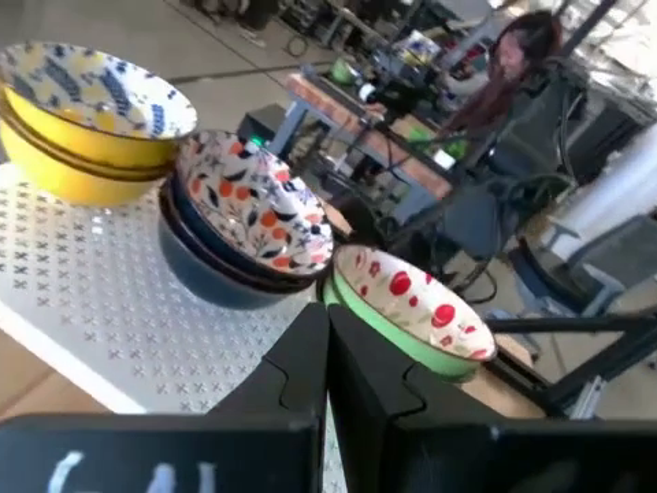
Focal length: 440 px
> Depth of pixel <51, 123> from the viewer?
(a) 46.7 centimeters
(b) 23.5 centimeters
b
> Determine whether pixel <52, 338> is positioned at a distance of less than 10 centimeters from the camera.
(a) No
(b) Yes
a
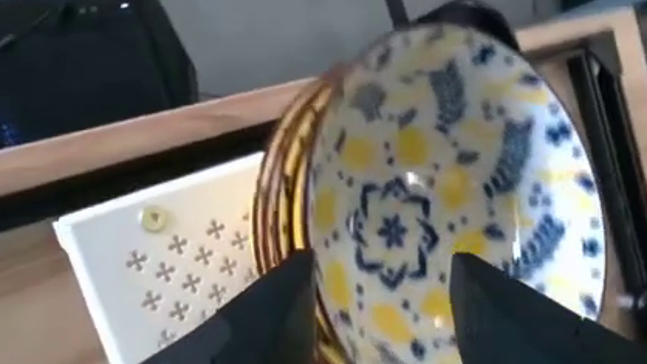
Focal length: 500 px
> Depth of pixel <203, 226> from the viewer?
(a) 4.7 centimeters
(b) 9.8 centimeters
(c) 2.3 centimeters
(d) 20.2 centimeters
d
> Determine whether pixel <483, 191> is positioned at a distance of less than 12 centimeters from the camera.
(a) Yes
(b) No
b
